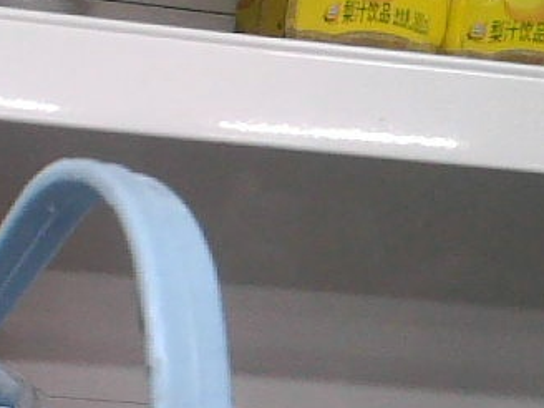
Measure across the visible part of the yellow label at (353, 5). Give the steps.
True size ≈ 6.5 cm
Endpoints: (289, 5), (446, 5)
Apparent size = 446 - 289 = 157 px
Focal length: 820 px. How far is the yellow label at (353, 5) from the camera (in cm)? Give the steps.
Depth = focal length * true size / apparent size = 820 * 6.5 / 157 = 33.9 cm
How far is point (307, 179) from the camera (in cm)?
60.9
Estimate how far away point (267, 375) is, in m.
0.669
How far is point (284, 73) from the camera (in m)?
0.248
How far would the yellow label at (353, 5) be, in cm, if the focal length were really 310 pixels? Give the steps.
Depth = focal length * true size / apparent size = 310 * 6.5 / 157 = 12.8 cm
